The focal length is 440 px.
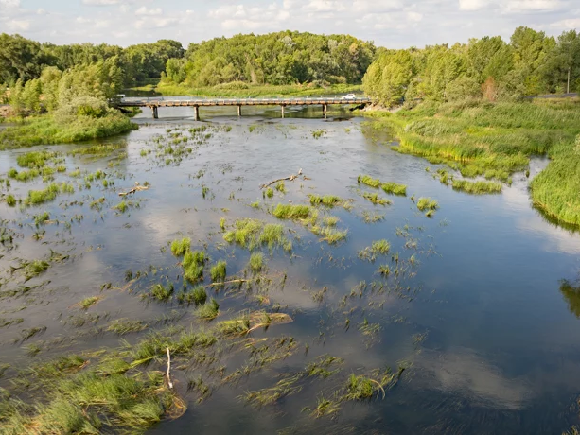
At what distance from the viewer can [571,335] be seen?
17772 mm

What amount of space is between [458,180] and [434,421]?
94.0 ft

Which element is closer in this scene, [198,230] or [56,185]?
[198,230]

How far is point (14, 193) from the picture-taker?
34.7m

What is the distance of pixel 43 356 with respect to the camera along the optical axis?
622 inches

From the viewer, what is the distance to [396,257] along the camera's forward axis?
2385 cm

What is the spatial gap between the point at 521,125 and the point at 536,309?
46.3 meters

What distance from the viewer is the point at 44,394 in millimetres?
13989

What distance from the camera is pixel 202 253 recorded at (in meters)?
23.3

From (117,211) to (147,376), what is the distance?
1862cm

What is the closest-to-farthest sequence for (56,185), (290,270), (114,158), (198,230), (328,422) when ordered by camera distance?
(328,422)
(290,270)
(198,230)
(56,185)
(114,158)

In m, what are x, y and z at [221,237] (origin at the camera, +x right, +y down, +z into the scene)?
(-4.10, 1.23, 26.31)

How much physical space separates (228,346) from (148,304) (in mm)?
4825

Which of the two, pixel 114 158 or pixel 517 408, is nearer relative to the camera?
pixel 517 408

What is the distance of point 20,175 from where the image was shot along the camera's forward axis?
3915 cm

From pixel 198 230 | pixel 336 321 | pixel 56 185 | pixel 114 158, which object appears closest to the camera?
pixel 336 321

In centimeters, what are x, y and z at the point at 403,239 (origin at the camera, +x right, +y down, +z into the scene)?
(688, 135, 2637)

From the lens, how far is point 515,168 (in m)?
43.6

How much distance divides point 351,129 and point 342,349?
6052 centimetres

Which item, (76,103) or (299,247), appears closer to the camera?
(299,247)

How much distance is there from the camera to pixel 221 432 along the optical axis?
42.8 ft

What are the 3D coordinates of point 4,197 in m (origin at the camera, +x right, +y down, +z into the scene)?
(-21.92, -1.56, 33.64)

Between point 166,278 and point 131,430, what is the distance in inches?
364
